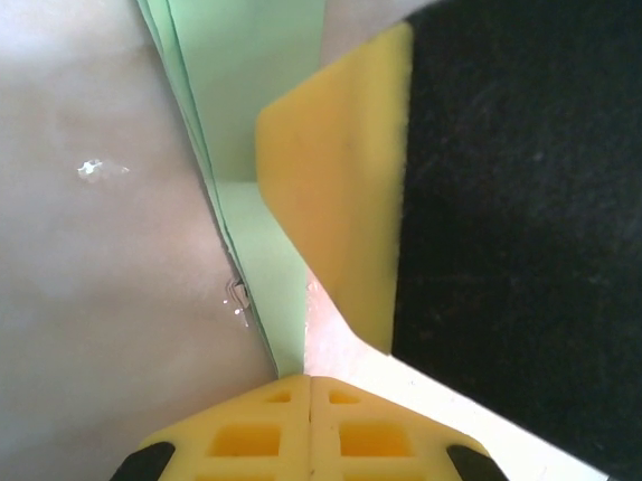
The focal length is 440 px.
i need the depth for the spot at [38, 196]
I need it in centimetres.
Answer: ~6 centimeters
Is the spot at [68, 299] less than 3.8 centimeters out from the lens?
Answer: no
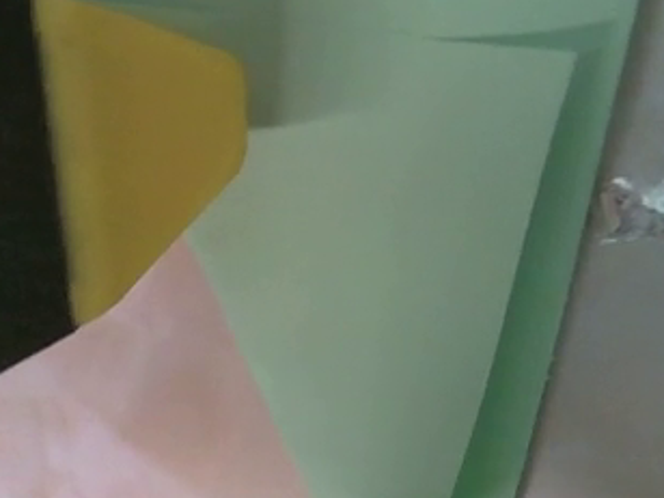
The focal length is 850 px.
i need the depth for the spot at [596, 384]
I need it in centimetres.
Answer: ~11 centimeters
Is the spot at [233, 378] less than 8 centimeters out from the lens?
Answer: no
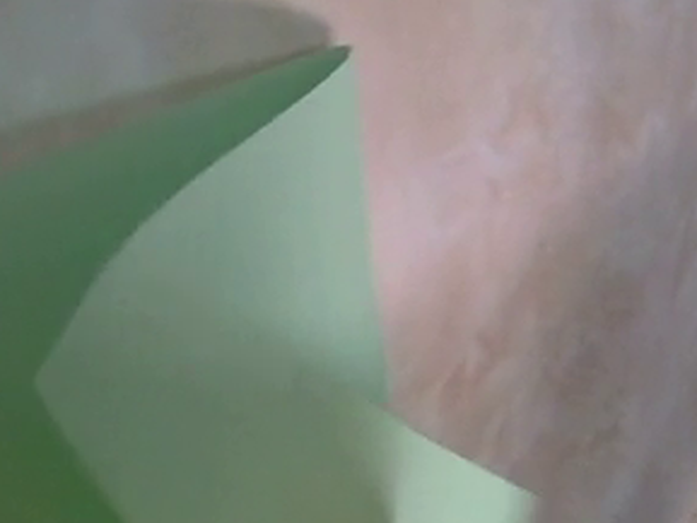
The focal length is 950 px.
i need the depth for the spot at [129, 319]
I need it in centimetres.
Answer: ~9 centimeters
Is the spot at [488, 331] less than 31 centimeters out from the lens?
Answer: yes
